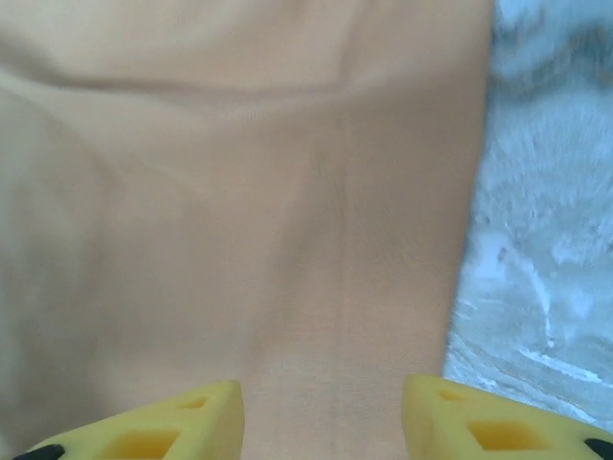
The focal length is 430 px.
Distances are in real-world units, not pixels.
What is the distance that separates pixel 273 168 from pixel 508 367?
11.9cm

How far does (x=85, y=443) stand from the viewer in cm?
6.6

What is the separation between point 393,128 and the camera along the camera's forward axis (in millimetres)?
164

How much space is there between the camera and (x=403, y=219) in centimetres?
16.2

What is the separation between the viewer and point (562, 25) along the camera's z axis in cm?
14.3

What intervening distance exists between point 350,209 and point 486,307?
63 millimetres

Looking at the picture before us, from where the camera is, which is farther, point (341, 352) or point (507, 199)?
point (341, 352)

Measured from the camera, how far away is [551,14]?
14.5cm

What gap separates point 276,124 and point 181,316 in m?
0.098

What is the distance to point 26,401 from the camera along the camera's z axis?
0.238 meters

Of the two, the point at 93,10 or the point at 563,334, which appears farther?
the point at 93,10

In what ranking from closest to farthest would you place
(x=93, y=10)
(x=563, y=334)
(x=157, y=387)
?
1. (x=563, y=334)
2. (x=157, y=387)
3. (x=93, y=10)

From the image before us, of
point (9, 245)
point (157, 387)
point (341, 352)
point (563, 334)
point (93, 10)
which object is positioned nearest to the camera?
point (563, 334)

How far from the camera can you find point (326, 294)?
173mm

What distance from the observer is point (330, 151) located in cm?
17.4

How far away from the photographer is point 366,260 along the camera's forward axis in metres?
0.167

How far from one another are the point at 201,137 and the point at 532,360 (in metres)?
0.163

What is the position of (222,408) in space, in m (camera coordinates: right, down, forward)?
(-0.016, 0.033, 0.079)

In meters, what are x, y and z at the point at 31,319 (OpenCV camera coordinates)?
(-0.152, 0.050, 0.237)

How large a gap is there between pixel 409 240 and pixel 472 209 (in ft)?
0.084

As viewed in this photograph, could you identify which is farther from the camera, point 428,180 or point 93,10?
point 93,10

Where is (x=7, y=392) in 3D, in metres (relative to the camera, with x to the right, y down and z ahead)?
(-0.170, 0.093, 0.243)

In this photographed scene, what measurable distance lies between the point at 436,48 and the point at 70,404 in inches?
9.65
